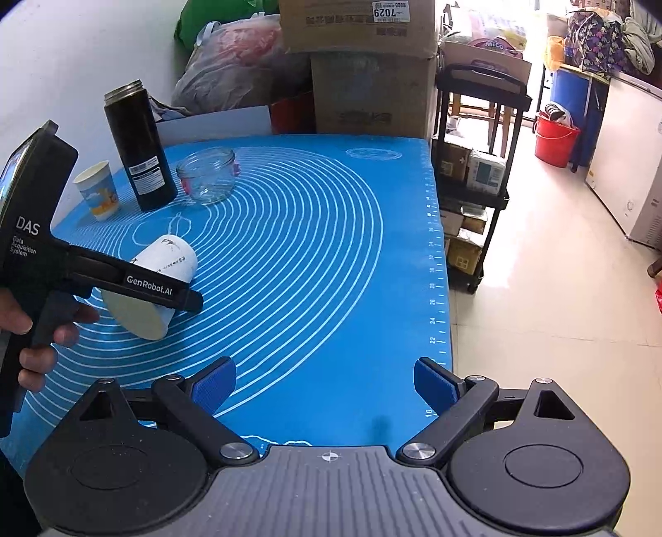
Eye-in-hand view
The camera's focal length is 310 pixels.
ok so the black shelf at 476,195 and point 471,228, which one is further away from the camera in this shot Point 471,228 is farther.
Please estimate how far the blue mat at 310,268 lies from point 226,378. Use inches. 6.9 in or so.
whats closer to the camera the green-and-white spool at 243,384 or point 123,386 The camera can't see the green-and-white spool from here.
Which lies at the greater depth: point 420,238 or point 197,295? The farther one is point 420,238.
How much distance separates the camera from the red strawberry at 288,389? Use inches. No red strawberry in view, so I can't say.
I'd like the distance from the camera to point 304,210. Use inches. It's roughly 14.0 in from the lens.
